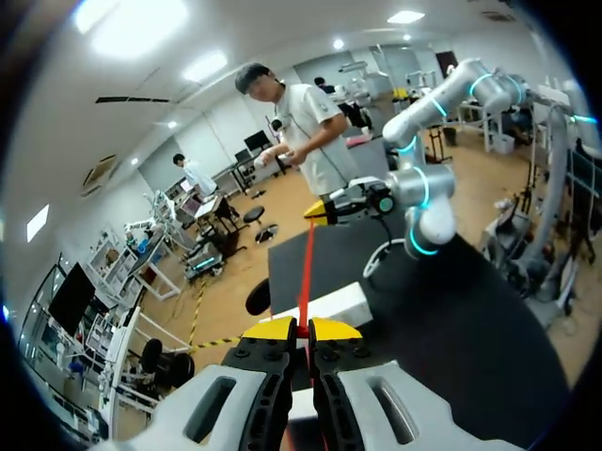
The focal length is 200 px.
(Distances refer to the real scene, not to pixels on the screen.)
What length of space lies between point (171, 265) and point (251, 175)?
2686mm

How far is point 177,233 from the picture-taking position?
2.453 meters

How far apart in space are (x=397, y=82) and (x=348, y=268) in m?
5.647

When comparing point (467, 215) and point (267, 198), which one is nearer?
point (467, 215)

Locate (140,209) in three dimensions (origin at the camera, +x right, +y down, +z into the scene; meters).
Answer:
(-4.585, -0.647, 4.109)

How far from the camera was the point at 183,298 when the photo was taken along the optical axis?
7.798 ft

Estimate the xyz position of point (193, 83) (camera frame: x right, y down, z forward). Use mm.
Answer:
(-1832, -2436, 2167)

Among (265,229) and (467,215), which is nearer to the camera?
(467,215)

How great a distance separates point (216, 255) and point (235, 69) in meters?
3.148

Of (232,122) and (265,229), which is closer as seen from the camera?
(265,229)

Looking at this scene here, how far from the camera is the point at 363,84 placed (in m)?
1.906

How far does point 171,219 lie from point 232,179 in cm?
259.3

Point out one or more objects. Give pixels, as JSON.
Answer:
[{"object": "thin red tape", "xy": [306, 272]}]

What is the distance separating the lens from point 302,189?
3.451 metres

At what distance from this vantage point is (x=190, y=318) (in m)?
1.974

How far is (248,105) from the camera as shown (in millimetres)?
4027

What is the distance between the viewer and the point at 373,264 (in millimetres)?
603

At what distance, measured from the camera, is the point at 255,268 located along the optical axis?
88.23 inches
